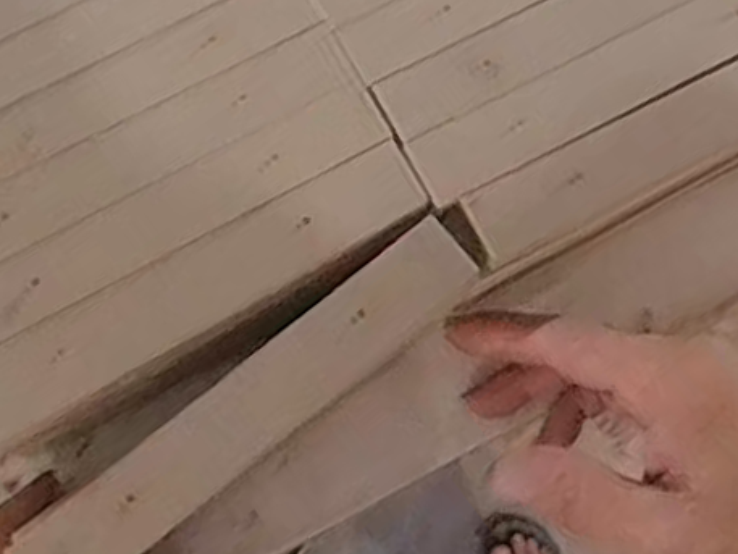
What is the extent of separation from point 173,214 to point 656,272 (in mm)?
203

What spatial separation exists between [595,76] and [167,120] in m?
0.16

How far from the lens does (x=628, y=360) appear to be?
322mm

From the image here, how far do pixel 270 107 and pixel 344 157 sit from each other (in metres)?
0.03

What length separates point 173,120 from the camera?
352 millimetres

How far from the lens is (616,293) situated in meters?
0.41

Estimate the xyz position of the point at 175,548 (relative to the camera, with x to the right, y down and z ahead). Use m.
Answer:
(-0.074, 0.101, 0.385)

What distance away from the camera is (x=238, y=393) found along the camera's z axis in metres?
0.33

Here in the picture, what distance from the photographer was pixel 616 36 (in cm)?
35.2

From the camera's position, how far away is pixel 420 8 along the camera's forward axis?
0.36 meters

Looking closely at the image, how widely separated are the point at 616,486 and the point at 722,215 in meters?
0.15

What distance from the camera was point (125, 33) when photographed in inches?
14.14

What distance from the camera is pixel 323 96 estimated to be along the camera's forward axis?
351mm

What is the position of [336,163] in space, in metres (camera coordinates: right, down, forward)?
(-0.012, -0.041, 0.345)

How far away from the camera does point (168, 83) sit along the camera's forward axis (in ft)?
1.16

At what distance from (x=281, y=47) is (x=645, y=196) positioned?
0.466ft

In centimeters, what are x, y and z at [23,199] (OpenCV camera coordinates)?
(-12.3, -2.9, 34.7)
